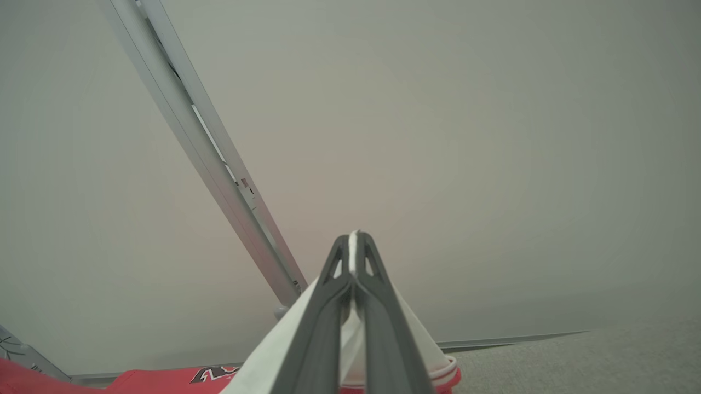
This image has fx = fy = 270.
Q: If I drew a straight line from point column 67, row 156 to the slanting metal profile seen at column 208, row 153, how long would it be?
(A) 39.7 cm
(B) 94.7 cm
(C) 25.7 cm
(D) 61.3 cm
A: C
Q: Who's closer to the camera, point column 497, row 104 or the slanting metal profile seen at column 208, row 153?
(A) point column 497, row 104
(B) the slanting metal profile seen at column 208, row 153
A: A
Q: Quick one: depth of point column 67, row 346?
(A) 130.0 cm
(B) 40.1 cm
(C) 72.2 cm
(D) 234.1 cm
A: C
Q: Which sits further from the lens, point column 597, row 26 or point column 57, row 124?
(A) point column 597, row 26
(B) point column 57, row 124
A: B
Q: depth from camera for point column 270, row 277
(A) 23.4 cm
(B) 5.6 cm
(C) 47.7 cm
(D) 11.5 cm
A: C
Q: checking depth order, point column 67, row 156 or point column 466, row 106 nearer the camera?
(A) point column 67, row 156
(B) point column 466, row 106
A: B
